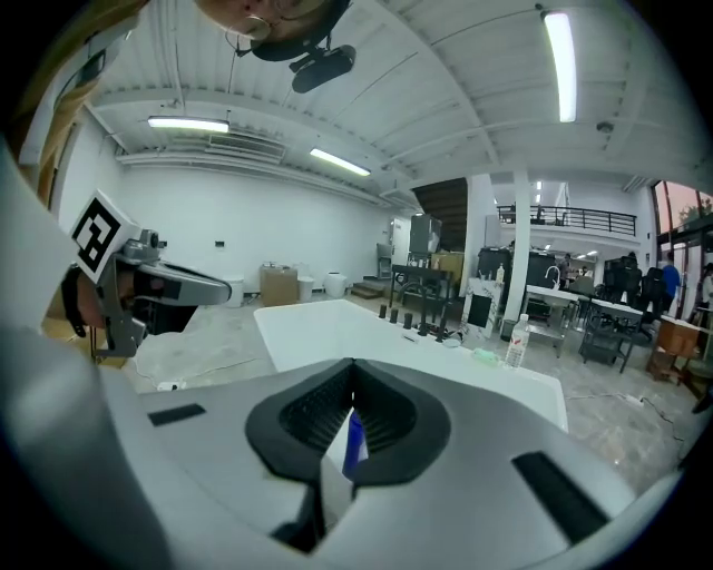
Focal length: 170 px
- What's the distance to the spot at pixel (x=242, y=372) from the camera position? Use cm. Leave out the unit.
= 112.5
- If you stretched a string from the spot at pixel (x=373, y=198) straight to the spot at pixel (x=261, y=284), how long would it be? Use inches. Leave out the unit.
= 133.7
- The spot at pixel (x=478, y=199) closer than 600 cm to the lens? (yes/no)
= yes
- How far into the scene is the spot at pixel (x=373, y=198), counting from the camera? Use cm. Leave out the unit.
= 415.7
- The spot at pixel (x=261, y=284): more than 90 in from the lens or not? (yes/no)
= yes
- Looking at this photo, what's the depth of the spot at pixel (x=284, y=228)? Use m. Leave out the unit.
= 3.422
